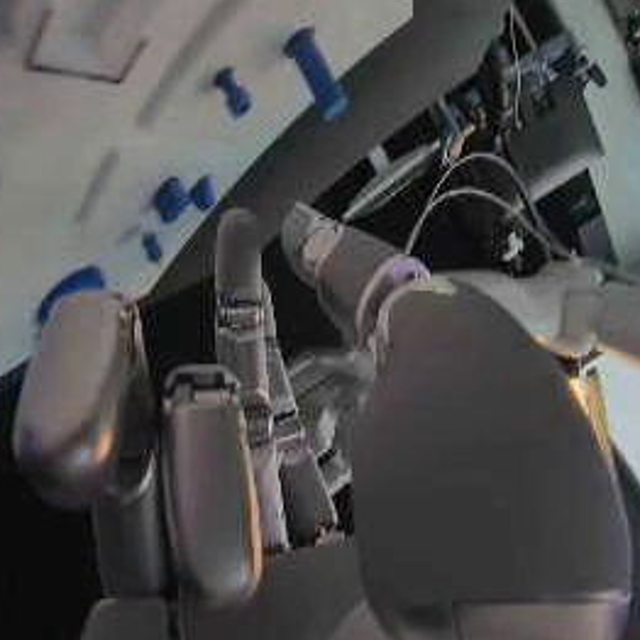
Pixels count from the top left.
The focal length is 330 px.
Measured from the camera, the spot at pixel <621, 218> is 213 cm away.
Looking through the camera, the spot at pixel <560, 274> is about 41 cm away.
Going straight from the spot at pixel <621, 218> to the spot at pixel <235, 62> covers 341 cm.
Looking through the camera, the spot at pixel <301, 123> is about 32 cm away.
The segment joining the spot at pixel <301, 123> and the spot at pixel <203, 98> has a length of 17 cm.
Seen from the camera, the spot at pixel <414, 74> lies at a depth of 39 cm.
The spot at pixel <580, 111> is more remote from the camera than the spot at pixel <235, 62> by 97 cm.
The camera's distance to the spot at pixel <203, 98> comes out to 17 cm.
